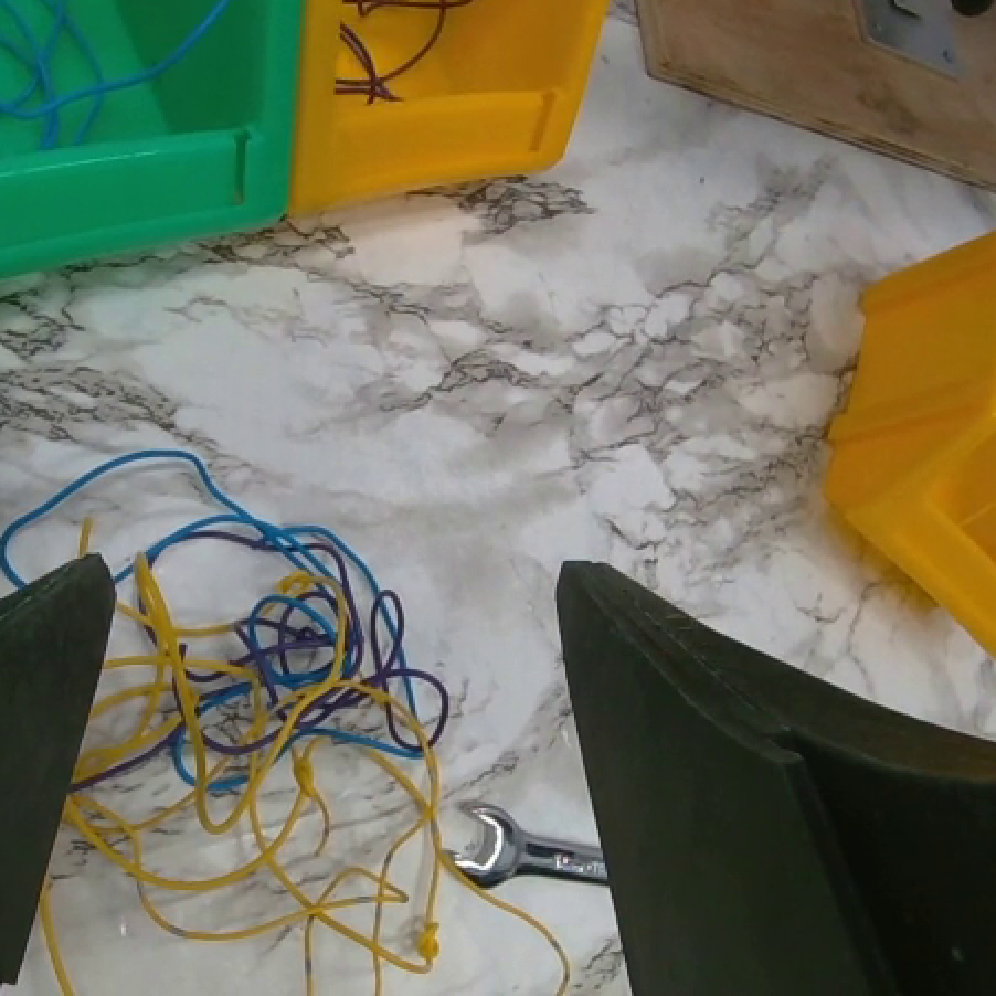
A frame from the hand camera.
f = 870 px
What left-right shift would put the TCP in line with the tipped bin at x=968, y=442 in millimetres? Answer: 243 millimeters to the right
distance from fingertips to the wrench at x=533, y=849 in millimetres? Answer: 176 millimeters
What's the forward offset of the tipped bin at x=968, y=442 from the fingertips along the tool axis in millimetres? Answer: 149 millimeters
